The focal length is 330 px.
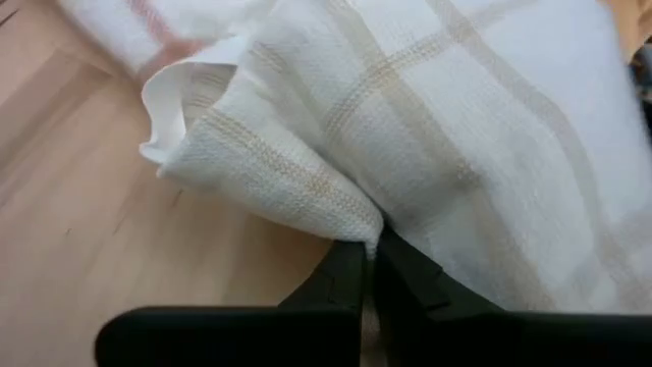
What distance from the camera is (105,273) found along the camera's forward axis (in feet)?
0.333

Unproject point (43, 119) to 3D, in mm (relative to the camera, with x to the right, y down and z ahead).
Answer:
(-93, -22, 106)

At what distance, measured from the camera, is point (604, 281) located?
0.341ft

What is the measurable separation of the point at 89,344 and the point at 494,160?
0.421 ft

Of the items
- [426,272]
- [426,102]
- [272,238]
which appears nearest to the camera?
[426,272]

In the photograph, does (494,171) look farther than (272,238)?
No

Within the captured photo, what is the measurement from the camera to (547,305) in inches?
3.80

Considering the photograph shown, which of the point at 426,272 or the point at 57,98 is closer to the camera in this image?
the point at 426,272

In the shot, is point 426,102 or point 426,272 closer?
point 426,272

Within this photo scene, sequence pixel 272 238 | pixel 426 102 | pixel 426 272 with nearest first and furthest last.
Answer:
pixel 426 272
pixel 426 102
pixel 272 238

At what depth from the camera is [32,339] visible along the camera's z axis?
0.088m

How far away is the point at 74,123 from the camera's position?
0.111 m

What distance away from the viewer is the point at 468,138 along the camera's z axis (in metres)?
0.093

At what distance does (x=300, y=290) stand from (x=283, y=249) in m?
0.075

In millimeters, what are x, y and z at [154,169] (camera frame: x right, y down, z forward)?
(-64, -6, 120)

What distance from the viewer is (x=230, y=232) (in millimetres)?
128

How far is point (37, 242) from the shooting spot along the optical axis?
95mm

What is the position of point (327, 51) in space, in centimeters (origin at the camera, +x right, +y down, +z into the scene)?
(0.0, -3.9, 9.4)

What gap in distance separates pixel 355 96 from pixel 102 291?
0.096 metres

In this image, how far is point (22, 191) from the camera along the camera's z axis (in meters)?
0.097

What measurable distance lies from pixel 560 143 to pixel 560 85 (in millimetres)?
18

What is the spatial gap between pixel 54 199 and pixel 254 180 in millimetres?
64

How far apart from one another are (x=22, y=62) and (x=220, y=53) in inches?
2.57
